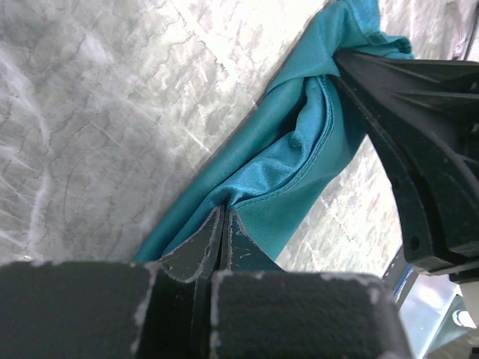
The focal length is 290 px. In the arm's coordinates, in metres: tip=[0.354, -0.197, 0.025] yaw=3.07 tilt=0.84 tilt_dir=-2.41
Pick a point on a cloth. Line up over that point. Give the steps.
Cloth: pixel (270, 173)
Spot straight below the gripper: (212, 207)
Offset right in the image ≈ 0.026 m
Offset up in the image ≈ 0.019 m
Image right, in the arm's axes = (cos(yaw), sin(yaw)) = (cos(3.07), sin(3.07)) = (-0.997, 0.072)
Image up, in the arm's axes = (-sin(yaw), cos(yaw)) = (-0.072, -0.997)
Move = offset right × image right + offset up × image up = 0.026 × (-0.997, 0.072) + 0.019 × (-0.072, -0.997) = (-0.027, -0.017) m
Goal = tip + move = (0.354, -0.197) + (-0.027, -0.017) = (0.327, -0.214) m
Distance to move = √((-0.027)² + (-0.017)²) = 0.032 m
Lined up before moving (within 0.02 m)? 0.032 ≥ 0.02, so no
